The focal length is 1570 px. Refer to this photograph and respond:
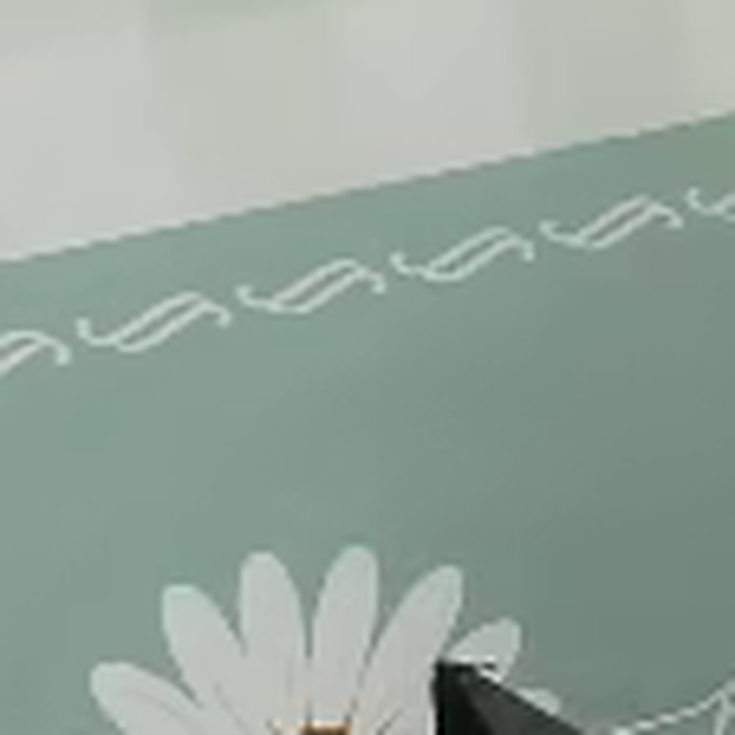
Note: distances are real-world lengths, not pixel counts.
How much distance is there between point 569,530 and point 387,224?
0.263 ft

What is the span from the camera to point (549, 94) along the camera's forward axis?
0.348 m

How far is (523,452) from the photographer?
0.350 meters

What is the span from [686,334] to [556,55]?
6.9cm

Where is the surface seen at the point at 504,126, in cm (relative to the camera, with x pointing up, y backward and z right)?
(5.2, -34.5, 2.9)

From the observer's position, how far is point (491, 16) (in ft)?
1.124

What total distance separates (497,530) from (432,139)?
8.6 cm

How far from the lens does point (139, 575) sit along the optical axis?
0.324 m

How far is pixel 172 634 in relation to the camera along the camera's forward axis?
32.7 centimetres

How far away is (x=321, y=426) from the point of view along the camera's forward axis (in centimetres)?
33.5

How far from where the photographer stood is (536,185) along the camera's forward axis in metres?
0.348

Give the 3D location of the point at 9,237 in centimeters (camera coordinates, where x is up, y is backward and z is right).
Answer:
(2.6, -31.3, -7.2)

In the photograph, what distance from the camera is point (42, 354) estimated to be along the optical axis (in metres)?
0.316

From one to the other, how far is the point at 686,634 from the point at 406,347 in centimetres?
9.5

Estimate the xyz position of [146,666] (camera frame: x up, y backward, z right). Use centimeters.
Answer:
(-6.3, -32.5, -4.7)

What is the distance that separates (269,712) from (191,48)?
0.463 feet

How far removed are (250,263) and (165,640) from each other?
8.2cm

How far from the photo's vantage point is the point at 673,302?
35.9cm
